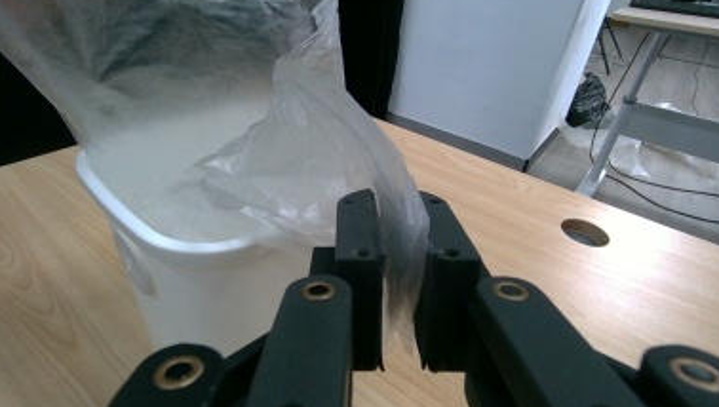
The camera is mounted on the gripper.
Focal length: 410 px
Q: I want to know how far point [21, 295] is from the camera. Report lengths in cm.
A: Around 31.5 cm.
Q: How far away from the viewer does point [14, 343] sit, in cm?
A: Around 28.2 cm.
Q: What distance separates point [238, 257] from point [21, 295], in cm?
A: Around 27.5 cm.
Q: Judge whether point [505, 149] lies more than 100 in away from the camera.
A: No.
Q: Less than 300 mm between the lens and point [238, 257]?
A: Yes.
